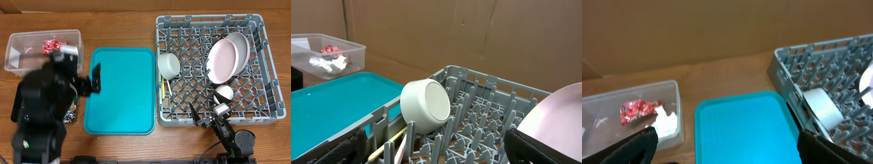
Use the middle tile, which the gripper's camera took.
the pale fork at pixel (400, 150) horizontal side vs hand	Left.
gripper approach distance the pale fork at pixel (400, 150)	11.2 cm.
